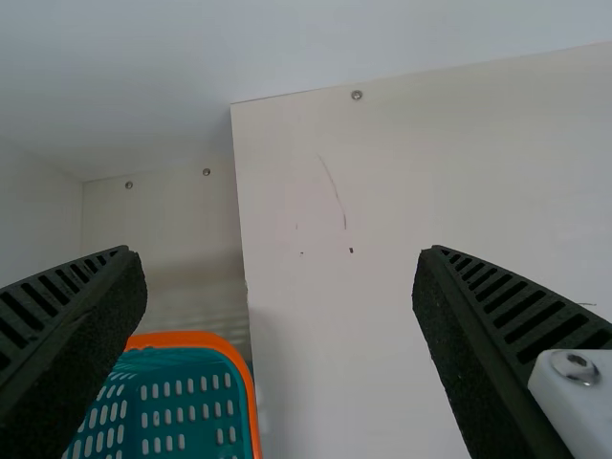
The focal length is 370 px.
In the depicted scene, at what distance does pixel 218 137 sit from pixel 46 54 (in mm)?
244

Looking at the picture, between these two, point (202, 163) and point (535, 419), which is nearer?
point (535, 419)

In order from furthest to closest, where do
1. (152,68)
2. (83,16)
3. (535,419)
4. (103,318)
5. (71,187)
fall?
(71,187)
(152,68)
(83,16)
(103,318)
(535,419)

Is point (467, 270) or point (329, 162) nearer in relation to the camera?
point (467, 270)

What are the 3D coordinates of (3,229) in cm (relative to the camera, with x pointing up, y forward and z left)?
(-0.7, 50.4, 41.3)

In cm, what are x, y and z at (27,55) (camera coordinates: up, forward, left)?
(17.7, 39.1, 29.5)

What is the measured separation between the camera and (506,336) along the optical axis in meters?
0.077

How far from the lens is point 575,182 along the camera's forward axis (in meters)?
0.437

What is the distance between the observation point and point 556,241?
0.420m

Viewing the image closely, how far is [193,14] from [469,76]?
34.9 centimetres

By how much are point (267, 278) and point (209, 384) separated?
14.7 centimetres

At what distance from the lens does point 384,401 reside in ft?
1.281

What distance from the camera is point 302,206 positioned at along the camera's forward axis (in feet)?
1.503

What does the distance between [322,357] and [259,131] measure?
0.957 feet

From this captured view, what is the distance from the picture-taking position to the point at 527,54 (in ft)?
1.591

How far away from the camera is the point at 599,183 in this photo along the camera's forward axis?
17.09 inches

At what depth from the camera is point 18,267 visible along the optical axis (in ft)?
1.704

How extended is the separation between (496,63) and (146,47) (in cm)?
43.4

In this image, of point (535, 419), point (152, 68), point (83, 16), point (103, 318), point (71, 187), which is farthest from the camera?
point (71, 187)

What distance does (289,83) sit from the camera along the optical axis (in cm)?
48.2

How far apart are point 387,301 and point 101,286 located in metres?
0.363

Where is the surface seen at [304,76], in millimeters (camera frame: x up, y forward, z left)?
(187, 473, 2)
